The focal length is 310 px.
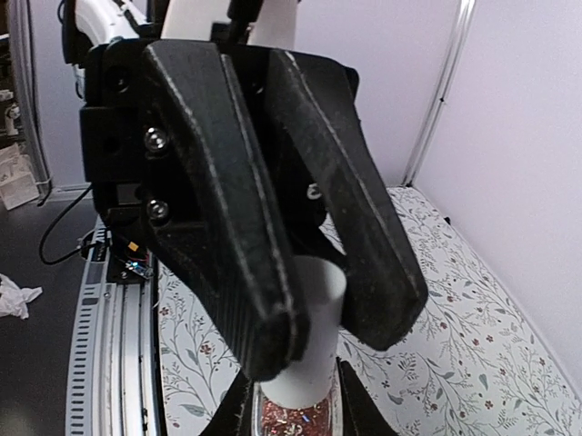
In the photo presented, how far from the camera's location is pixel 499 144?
0.609 metres

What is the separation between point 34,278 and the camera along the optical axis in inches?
16.32

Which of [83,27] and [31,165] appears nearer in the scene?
[83,27]

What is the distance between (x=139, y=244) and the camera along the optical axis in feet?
1.644

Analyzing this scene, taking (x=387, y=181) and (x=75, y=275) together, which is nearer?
(x=75, y=275)

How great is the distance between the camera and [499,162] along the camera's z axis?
2.019 feet

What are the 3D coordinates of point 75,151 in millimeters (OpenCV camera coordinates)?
(-493, -148, 579)

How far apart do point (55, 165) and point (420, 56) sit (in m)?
0.949

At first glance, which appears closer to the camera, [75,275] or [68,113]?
[75,275]

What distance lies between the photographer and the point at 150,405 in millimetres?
320

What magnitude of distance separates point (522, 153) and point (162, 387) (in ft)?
2.648

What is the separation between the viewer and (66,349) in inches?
13.49

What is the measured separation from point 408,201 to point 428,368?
495mm

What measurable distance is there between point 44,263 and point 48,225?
115 mm

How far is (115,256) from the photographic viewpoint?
1.580 feet

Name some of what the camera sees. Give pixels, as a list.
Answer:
- white cap [312,332]

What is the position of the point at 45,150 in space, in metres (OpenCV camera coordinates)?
(-0.569, -0.152, 0.549)

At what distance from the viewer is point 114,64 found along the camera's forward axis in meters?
0.069
